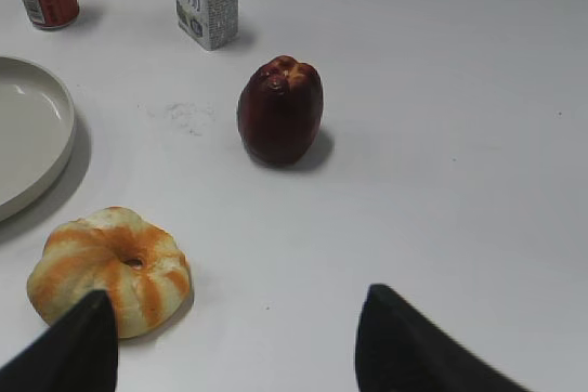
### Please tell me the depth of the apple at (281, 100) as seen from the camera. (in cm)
40.4 centimeters.

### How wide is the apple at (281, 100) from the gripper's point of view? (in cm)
6.8 centimeters.

